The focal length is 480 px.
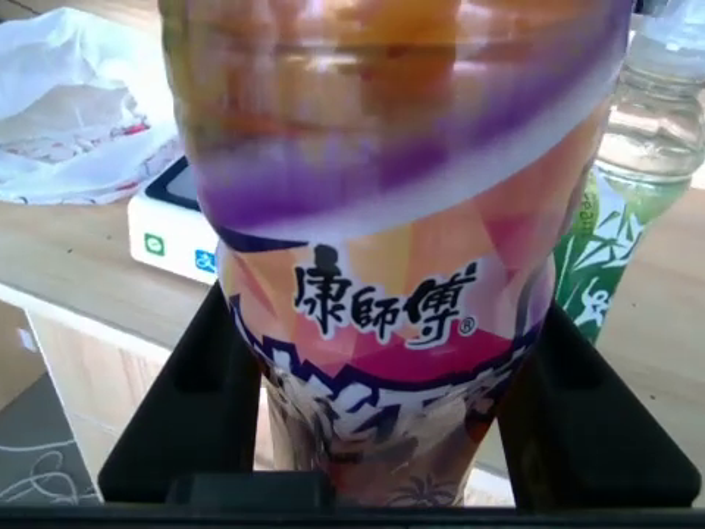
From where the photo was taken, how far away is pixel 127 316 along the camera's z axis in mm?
343

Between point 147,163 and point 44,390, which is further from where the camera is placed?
point 44,390

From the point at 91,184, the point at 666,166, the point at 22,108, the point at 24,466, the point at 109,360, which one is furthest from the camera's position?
the point at 24,466

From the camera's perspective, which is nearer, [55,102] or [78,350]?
[78,350]

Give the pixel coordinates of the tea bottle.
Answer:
(398, 175)

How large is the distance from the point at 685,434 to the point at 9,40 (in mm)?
736

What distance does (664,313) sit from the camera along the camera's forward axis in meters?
0.412

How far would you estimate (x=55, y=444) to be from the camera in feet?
4.118

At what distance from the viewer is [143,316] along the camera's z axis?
13.52 inches

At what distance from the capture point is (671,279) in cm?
45.0

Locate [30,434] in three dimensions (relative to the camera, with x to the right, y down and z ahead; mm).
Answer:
(-873, 461, 1272)

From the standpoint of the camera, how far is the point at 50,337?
0.355 meters

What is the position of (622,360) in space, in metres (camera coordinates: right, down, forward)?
(0.202, 0.072, 0.366)

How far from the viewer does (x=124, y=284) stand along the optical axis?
36.9cm

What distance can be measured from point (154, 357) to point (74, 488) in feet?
3.742

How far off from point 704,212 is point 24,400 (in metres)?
1.616

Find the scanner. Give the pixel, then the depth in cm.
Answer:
(168, 234), 34.2 cm

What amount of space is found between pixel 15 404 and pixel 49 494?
328mm

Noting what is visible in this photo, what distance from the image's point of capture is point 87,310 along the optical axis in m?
0.345
